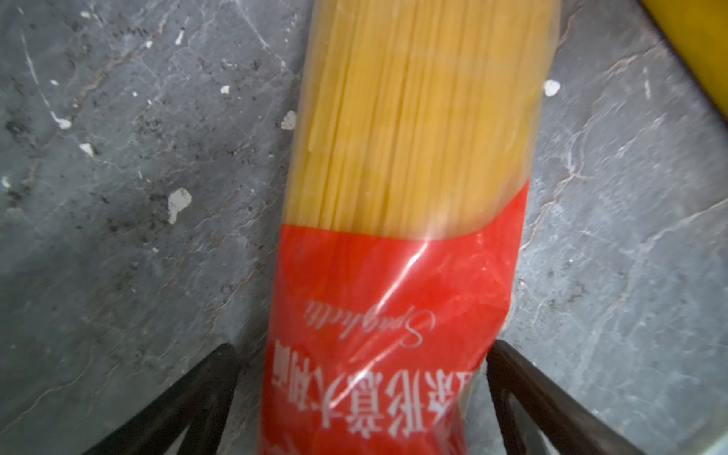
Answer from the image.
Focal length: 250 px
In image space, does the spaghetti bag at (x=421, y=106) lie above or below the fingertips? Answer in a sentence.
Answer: The spaghetti bag at (x=421, y=106) appears above the fingertips in the picture.
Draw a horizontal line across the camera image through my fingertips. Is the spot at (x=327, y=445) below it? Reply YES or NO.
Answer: YES.
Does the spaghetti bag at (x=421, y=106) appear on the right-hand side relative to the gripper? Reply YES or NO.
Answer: YES
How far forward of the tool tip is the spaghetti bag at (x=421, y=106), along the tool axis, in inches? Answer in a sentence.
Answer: Looking down the gripper's axis, the fingertips are behind the spaghetti bag at (x=421, y=106) by 0.7 inches.
